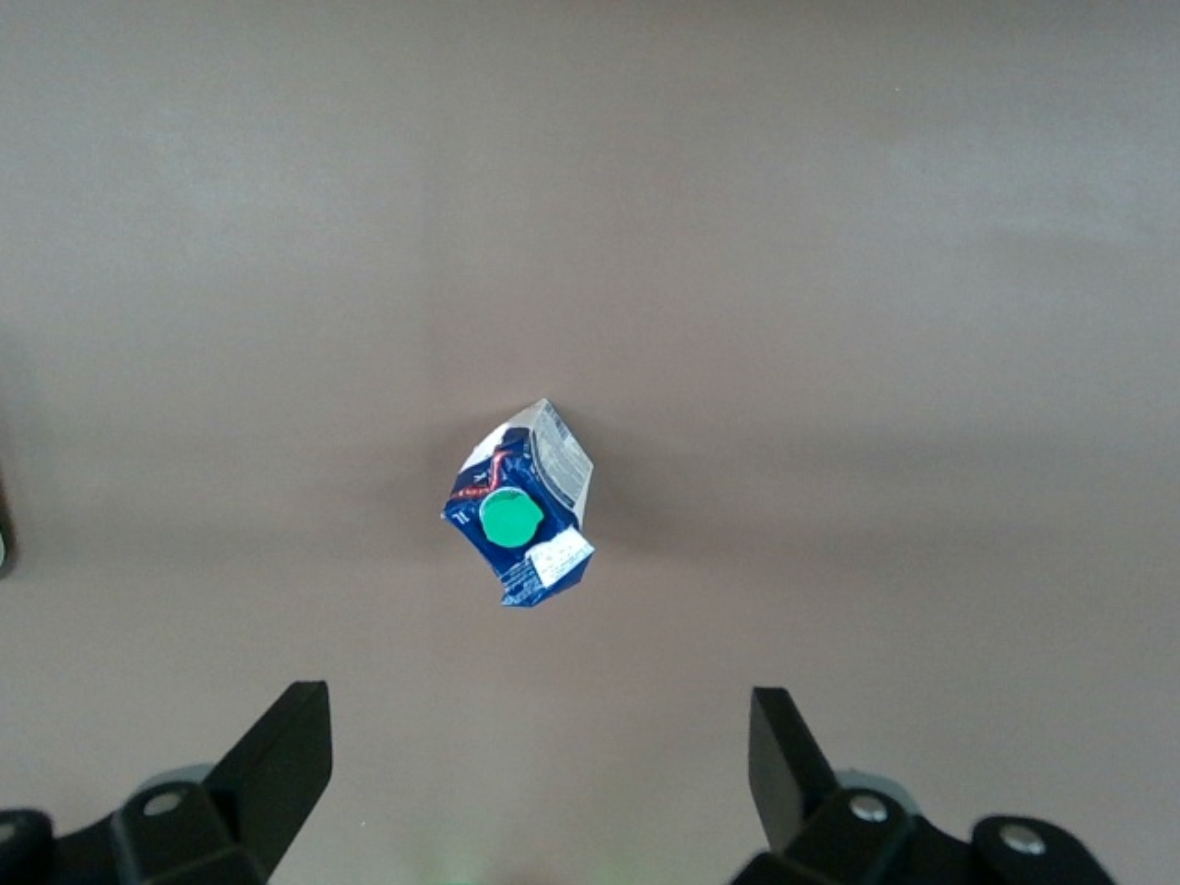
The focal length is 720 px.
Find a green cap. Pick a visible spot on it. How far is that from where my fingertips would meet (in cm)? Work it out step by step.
Where the fingertips would meet: at (547, 705), depth ≈ 16.4 cm
Green cap: at (509, 515), depth ≈ 39.9 cm
Forward = object depth - fingertip depth = 39.9 - 16.4 = 23.5 cm
Right of the fingertips ≈ -3.6 cm
Down from the fingertips ≈ -2.1 cm
Straight-line distance = √(forward² + right² + down²) = √(23.5² + (-3.6)² + (-2.1)²) = 23.9 cm
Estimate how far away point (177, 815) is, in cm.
10.5
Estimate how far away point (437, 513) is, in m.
0.599
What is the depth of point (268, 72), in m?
0.517
